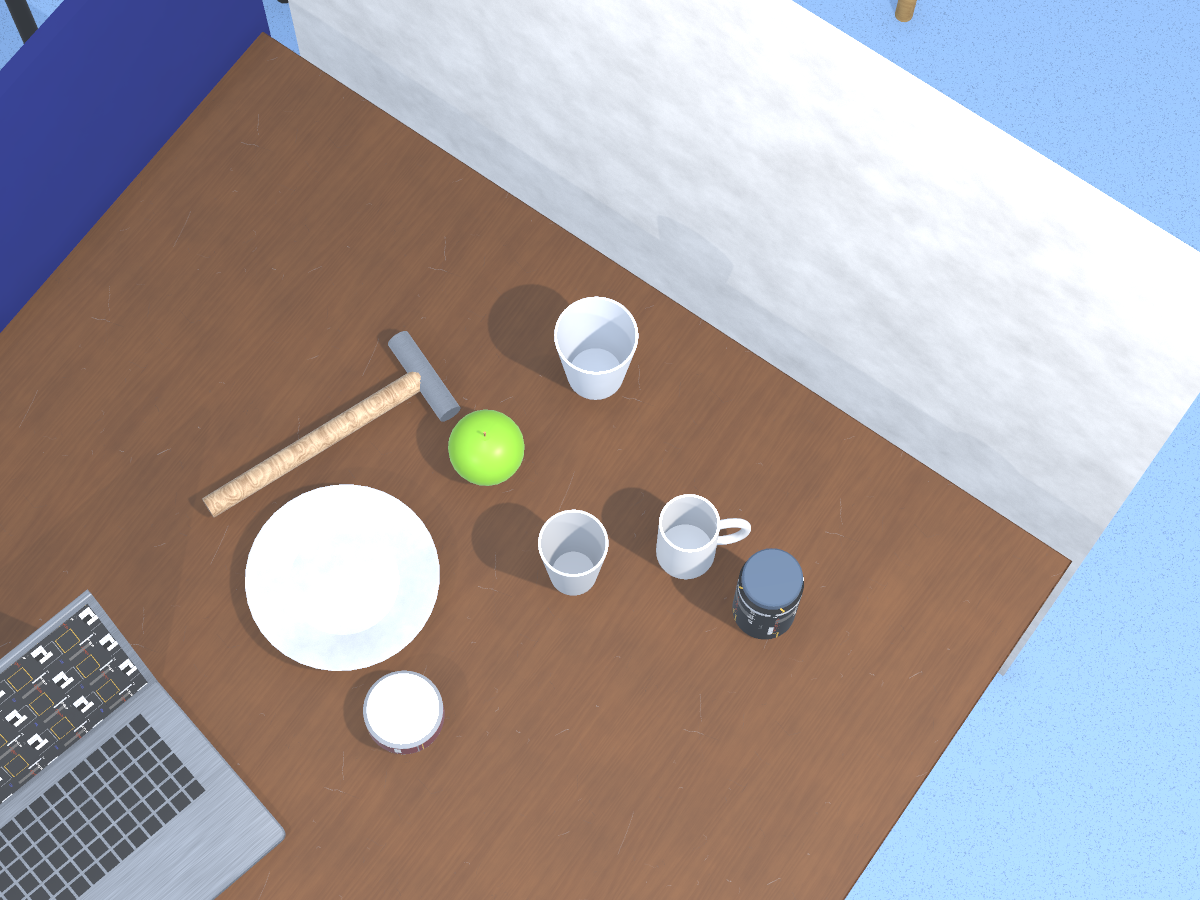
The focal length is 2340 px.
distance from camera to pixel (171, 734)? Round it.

2.5 m

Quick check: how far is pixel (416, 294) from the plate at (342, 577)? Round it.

0.3 m

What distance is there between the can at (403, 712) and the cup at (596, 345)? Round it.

0.5 m

